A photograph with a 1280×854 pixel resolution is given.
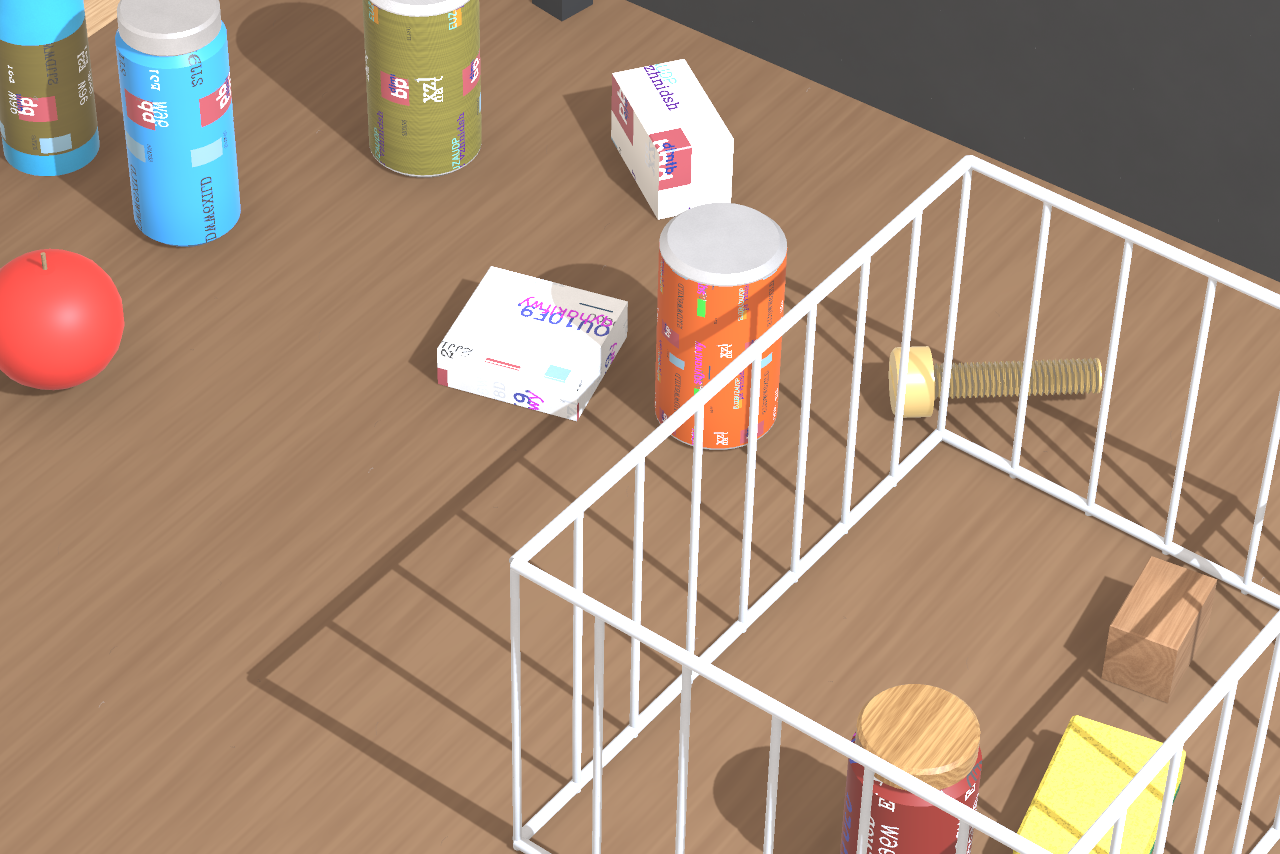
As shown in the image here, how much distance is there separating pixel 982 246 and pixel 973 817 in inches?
24.76

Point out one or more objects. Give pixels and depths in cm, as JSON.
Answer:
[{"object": "bolt", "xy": [986, 379], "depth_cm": 180.6}]

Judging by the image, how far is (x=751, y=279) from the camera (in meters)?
1.72

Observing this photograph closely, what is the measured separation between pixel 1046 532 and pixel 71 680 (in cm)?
50.5

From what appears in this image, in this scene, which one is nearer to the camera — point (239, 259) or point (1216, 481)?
point (1216, 481)

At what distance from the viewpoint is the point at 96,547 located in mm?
1734

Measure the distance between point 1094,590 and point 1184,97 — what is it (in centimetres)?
59.4

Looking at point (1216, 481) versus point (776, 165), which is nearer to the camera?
point (1216, 481)

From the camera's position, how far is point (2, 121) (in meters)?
1.95

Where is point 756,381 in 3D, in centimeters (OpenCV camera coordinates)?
(5.5, -2.1, 158.3)

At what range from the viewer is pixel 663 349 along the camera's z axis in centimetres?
176.8

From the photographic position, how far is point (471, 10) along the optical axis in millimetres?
1902

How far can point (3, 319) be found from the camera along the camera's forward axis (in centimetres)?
177.9

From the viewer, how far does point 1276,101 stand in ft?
7.14

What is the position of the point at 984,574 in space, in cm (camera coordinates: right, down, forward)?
(17.7, 7.6, 173.1)

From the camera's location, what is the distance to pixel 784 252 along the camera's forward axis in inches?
68.23

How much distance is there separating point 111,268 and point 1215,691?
753 millimetres

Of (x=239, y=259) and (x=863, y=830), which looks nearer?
(x=863, y=830)
